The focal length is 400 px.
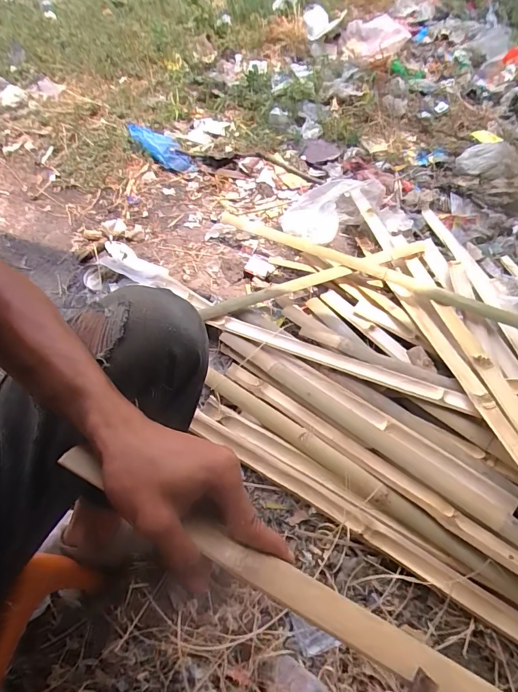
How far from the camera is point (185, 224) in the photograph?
1179 mm

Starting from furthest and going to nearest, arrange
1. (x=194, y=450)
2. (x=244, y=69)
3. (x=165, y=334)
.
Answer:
(x=244, y=69) > (x=165, y=334) > (x=194, y=450)

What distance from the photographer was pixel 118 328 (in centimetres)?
38.2

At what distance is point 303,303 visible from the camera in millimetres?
1031

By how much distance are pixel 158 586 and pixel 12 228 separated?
97.6 centimetres

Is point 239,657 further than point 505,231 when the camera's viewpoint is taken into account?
No

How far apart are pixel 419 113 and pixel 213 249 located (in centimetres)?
105.5

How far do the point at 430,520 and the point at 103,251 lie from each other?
965 millimetres

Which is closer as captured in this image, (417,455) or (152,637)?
(152,637)

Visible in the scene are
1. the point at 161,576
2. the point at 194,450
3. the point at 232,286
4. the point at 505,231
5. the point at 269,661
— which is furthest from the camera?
the point at 505,231

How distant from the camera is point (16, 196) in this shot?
1155 mm

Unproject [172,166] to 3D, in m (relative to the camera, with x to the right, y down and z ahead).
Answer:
(-0.278, -0.572, 1.296)

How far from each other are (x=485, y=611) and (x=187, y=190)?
49.02 inches

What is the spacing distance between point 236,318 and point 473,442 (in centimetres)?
54.9

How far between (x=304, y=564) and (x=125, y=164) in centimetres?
121.1

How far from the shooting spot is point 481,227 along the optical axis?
127.5 centimetres

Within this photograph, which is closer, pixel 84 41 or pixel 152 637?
pixel 152 637

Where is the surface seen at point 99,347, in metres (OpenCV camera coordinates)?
(-0.151, 0.002, 0.383)

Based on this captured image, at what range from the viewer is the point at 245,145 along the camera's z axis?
138.8 centimetres

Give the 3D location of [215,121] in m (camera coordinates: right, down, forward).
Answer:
(-0.153, -0.796, 1.435)

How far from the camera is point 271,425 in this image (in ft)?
2.645

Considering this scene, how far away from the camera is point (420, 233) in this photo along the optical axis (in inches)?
48.57

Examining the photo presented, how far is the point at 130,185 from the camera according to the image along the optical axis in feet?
4.027
